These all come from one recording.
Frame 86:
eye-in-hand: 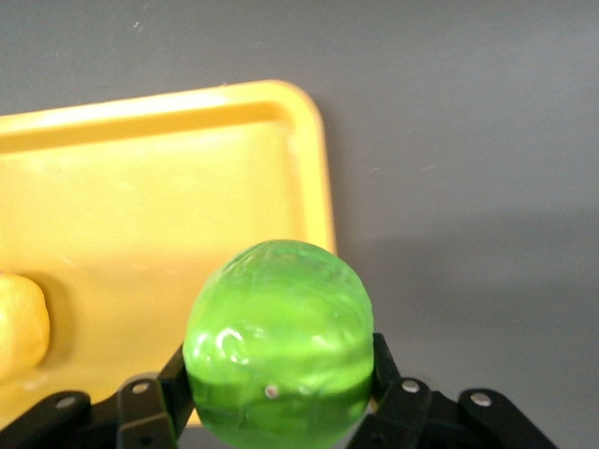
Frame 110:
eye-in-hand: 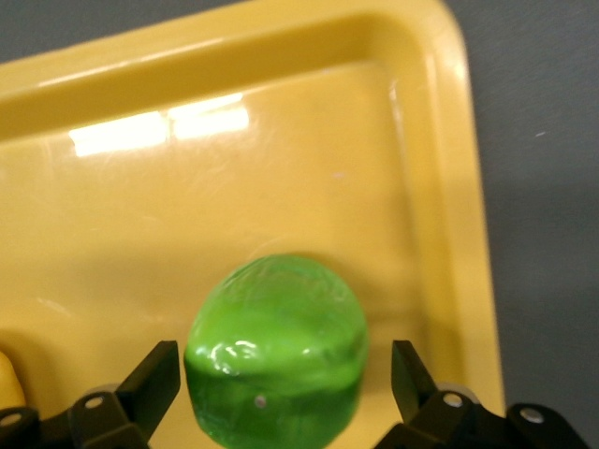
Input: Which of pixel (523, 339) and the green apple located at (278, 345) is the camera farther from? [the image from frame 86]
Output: pixel (523, 339)
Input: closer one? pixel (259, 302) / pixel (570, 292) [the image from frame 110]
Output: pixel (259, 302)
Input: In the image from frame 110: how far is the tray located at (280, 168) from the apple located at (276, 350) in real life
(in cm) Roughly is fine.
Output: 9 cm
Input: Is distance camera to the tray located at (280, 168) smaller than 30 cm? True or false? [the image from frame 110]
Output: true
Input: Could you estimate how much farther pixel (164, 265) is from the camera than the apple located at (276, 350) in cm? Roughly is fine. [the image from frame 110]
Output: 7 cm
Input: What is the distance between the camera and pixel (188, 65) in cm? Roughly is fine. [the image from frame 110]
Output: 16 cm
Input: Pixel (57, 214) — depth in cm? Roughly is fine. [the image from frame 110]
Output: 19 cm
